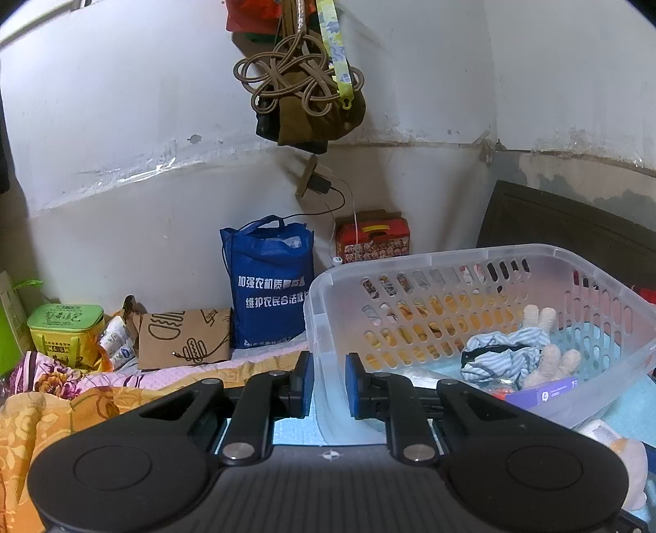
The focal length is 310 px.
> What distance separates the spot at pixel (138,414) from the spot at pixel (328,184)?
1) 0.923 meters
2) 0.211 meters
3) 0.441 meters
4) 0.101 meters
1) 0.923 meters
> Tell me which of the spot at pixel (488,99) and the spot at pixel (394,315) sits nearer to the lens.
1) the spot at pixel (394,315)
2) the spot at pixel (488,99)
1) the spot at pixel (394,315)
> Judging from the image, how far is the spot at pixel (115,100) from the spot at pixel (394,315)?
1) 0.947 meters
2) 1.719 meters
1) 0.947 meters
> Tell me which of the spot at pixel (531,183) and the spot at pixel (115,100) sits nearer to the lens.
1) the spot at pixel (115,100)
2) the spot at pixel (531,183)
1) the spot at pixel (115,100)
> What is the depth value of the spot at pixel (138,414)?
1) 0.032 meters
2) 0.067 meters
2) 0.067 meters
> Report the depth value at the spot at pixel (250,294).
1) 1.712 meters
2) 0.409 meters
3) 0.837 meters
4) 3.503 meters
3) 0.837 meters
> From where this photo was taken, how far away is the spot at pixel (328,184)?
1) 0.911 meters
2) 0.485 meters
1) 0.911 meters
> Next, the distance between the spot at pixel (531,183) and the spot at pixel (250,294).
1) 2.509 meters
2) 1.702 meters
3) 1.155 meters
3) 1.155 meters
